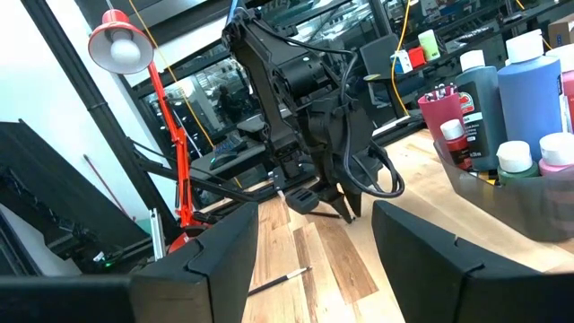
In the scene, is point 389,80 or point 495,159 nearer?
point 495,159

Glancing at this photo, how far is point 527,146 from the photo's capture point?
0.286 meters

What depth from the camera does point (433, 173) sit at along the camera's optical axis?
0.531 metres

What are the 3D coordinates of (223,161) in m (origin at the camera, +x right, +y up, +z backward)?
(-0.272, 0.002, -1.150)

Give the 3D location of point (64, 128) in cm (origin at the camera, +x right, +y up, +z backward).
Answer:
(-247.2, 35.4, -312.2)

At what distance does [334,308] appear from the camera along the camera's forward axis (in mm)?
339

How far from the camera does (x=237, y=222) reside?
8.5cm

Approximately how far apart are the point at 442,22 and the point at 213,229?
4.046 meters

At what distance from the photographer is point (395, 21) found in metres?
3.407

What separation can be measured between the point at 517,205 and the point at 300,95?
11.09 inches

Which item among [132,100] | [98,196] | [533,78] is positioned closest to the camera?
[533,78]

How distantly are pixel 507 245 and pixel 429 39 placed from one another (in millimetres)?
2320

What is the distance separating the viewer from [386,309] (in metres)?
0.309

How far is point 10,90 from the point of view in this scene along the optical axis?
287.2 cm

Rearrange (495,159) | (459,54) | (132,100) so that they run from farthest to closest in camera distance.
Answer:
(132,100) → (459,54) → (495,159)

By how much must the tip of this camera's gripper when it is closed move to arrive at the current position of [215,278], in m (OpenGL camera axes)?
(-0.027, -0.006, 0.047)

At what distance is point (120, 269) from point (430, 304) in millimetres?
916

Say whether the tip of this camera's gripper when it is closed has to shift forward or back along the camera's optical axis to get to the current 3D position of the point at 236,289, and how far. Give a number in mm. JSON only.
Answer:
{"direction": "back", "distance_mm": 32}

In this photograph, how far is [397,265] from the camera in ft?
0.284

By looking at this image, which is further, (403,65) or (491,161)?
(403,65)

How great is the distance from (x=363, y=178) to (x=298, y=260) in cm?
16.9

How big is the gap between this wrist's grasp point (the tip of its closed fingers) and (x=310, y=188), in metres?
0.378

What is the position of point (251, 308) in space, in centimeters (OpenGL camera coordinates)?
(-5.7, -20.2, -40.1)

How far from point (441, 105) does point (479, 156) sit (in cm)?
11.9

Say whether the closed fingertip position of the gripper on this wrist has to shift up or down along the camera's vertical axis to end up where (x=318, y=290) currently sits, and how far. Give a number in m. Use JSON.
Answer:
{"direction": "down", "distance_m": 0.148}

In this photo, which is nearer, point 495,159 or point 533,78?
point 533,78

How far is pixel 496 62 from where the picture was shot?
8.101ft
